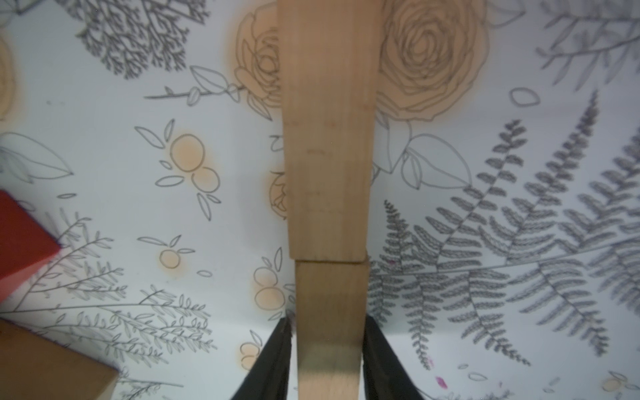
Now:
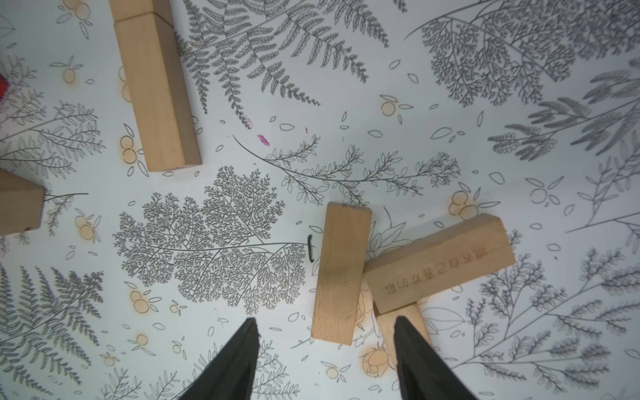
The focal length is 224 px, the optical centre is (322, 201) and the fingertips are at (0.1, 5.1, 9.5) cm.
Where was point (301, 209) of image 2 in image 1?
out of view
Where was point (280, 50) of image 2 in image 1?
[508, 301]
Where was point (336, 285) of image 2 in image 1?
out of view
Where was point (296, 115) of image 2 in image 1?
[494, 369]
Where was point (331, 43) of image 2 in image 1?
[581, 310]
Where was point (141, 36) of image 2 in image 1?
[335, 290]
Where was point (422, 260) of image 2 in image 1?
out of view
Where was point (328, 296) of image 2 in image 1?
out of view
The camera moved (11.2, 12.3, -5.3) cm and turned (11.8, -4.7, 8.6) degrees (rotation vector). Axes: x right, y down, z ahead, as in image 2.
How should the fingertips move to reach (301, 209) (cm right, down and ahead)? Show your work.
Match in image 1: out of view, so can't triangulate
Depth ≈ 13.8 cm
Right of the camera = (x - centre x) · depth / focal length = (301 - 322) · 13.8 / 224 = -1.3 cm
Down from the camera = (y - centre y) · depth / focal length = (209 - 201) · 13.8 / 224 = 0.5 cm
From the fingertips = (right, down, depth) - fingertips = (-1.3, 0.5, 13.8) - (0.1, 5.1, 9.5) = (-1.4, -4.6, 4.3) cm
Would closing now pinch that exact spot? no
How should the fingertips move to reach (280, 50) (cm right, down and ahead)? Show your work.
Match in image 1: (508, 301)
Lens distortion: small
Without the rotation = (508, 301) rotated by (-11.8, 4.7, -8.6) degrees = (587, 336)
Shift in x = 587 - 280 = 307 px
Pixels from centre = 587 - 322 = 265 px
Depth = (focal length · move right - pixels from centre · move ahead) / shift = (224 · 11.2 - 265 · (-5.3)) / 307 = (2508.8 - (-1404.5)) / 307 = 3913.3 / 307 = 12.7 cm
Right of the camera ≈ -2.4 cm
Down from the camera ≈ -8.0 cm
From the fingertips = (right, down, depth) - fingertips = (-2.4, -8.0, 12.7) - (0.1, 5.1, 9.5) = (-2.5, -13.1, 3.2) cm
Would closing now pinch that exact spot? no
